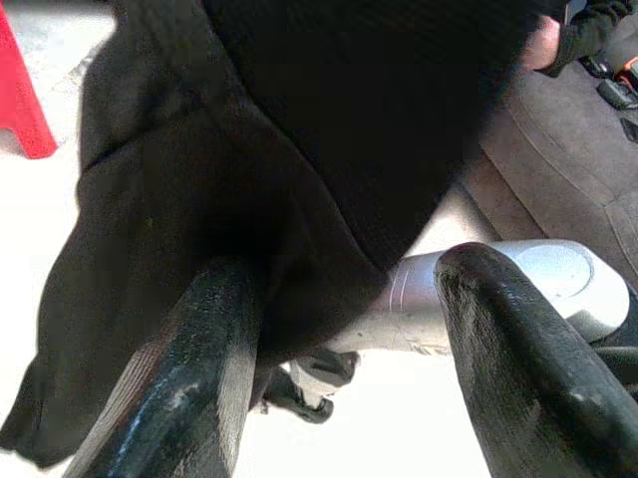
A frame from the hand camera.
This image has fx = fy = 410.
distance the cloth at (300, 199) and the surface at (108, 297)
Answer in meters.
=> Approximately 0.068 m
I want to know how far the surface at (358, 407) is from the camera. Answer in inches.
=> Approximately 32.1 in
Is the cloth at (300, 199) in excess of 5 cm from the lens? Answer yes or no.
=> Yes
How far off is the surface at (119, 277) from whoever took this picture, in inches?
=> Approximately 4.2 in
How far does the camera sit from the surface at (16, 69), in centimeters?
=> Approximately 69.2 cm
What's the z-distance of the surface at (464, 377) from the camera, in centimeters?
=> Approximately 8.7 cm
